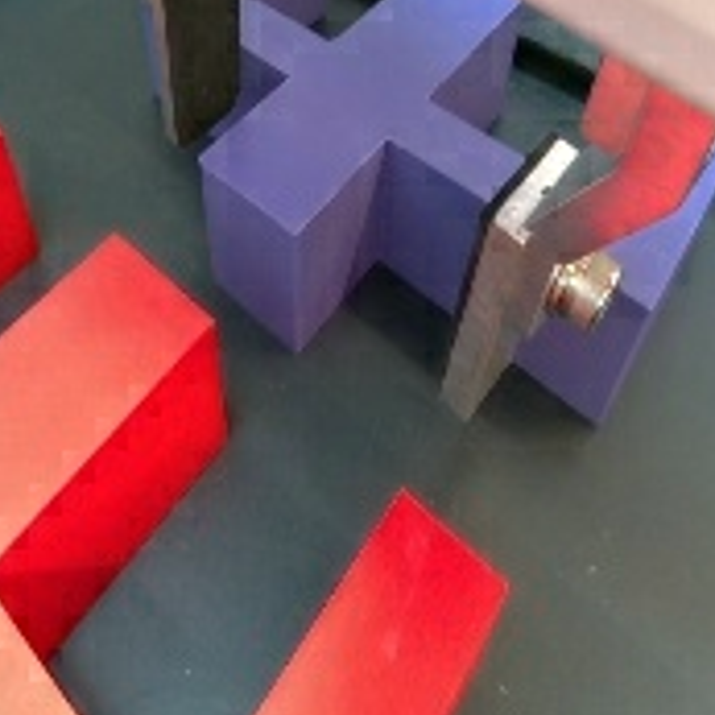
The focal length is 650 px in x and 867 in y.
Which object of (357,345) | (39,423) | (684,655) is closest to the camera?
(39,423)

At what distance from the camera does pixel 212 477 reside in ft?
0.459

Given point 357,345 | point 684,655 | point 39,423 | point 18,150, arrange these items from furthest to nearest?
point 18,150 → point 357,345 → point 684,655 → point 39,423

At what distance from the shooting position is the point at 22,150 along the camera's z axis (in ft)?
0.624

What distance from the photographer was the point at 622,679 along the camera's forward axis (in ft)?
0.415

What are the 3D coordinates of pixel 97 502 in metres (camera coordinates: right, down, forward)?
(-0.047, 0.020, 0.112)

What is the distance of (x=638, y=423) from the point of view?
6.15 inches

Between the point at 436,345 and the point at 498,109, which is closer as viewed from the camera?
the point at 436,345

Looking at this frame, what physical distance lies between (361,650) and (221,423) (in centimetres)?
5.9

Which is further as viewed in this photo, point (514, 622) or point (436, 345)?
point (436, 345)

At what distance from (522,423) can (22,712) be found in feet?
0.366

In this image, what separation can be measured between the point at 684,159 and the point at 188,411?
8.9 centimetres

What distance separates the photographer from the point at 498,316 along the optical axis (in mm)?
122

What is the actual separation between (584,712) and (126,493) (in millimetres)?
90

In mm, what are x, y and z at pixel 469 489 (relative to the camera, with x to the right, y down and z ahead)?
(24, 21, 144)

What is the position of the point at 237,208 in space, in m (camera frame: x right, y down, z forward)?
(-0.027, -0.025, 0.145)

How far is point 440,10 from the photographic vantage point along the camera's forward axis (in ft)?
0.601

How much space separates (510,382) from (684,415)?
1.55 inches

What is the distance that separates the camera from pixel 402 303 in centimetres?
16.9

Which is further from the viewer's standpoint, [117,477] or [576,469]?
[576,469]

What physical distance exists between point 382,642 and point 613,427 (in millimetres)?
84

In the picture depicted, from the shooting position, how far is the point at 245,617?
125 mm

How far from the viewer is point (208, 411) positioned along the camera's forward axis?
133mm
